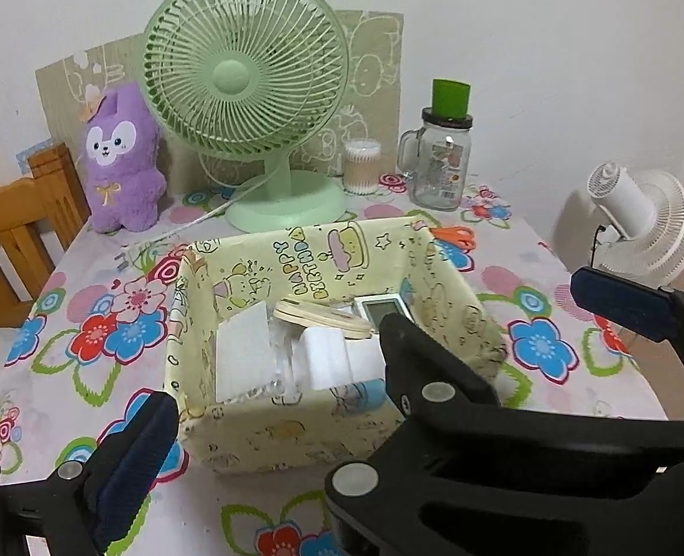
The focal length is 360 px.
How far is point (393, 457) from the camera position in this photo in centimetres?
6.2

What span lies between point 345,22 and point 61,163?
498 mm

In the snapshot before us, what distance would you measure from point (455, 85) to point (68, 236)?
2.183ft

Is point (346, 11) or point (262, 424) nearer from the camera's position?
point (262, 424)

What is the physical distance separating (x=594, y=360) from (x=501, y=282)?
0.143 metres

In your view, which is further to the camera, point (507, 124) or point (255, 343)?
point (507, 124)

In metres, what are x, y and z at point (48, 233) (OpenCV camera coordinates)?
(-0.567, -0.097, 0.527)

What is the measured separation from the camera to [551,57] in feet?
1.656

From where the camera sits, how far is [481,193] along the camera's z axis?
0.569 meters

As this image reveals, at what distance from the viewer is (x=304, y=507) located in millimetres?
206

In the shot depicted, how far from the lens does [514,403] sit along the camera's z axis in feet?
0.881

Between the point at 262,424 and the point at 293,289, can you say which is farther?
the point at 293,289

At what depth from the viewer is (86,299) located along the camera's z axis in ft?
1.166

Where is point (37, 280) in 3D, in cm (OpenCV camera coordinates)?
(-63.0, -0.5, 55.0)

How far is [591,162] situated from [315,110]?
707 millimetres

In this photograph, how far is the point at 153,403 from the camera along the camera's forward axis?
9.4cm

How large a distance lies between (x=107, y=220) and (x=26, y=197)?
0.707 ft

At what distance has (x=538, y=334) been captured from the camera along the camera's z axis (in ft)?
1.081

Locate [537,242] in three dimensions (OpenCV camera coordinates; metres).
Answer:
(0.281, -0.053, 0.460)

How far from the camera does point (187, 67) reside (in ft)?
0.913

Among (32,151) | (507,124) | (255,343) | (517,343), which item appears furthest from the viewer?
(507,124)

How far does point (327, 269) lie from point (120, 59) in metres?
0.466

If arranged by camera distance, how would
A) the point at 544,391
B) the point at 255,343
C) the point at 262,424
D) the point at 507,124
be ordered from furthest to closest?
1. the point at 507,124
2. the point at 544,391
3. the point at 255,343
4. the point at 262,424
